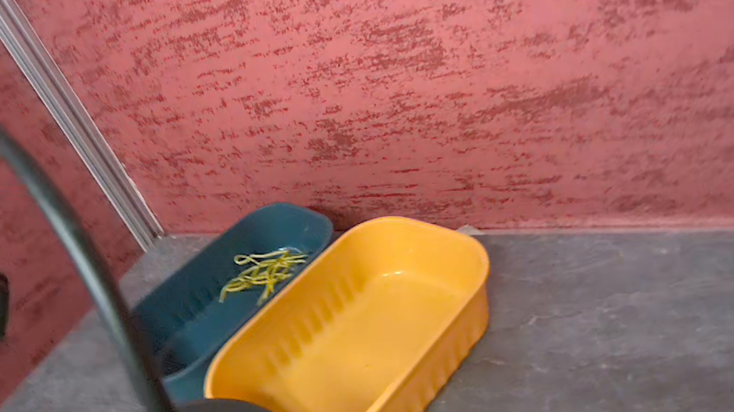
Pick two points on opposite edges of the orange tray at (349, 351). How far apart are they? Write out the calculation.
Physical span: about 16.8 cm
Edges: (292, 281), (437, 392)
Apparent span = sqrt((437 - 292)^2 + (392 - 281)^2) = 183 px
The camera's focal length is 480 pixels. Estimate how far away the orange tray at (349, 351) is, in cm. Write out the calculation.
Depth = focal length * physical span / apparent span = 480 * 16.8 / 183 = 44.1 cm
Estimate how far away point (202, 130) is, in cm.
65.8
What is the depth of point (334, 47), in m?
0.49
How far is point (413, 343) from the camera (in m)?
0.44
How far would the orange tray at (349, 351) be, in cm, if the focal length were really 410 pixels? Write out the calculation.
Depth = focal length * physical span / apparent span = 410 * 16.8 / 183 = 37.6 cm
